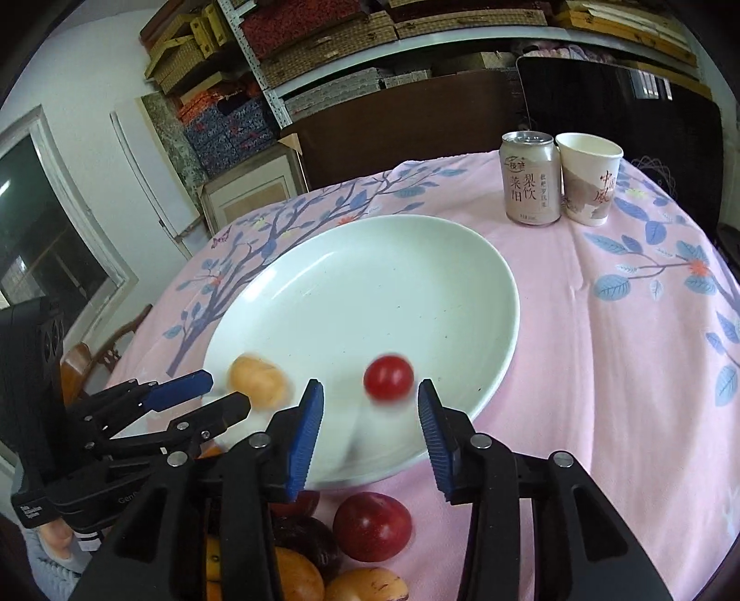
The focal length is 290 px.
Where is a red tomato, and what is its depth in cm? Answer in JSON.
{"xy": [389, 376], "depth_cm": 16.6}
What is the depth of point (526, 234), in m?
0.246
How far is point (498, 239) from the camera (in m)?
0.255
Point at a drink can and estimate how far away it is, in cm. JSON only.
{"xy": [530, 159], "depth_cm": 20.2}
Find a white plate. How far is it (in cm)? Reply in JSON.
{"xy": [422, 289], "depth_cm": 23.4}
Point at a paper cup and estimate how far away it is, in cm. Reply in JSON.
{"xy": [589, 159], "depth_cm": 16.8}
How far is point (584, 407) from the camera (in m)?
0.126
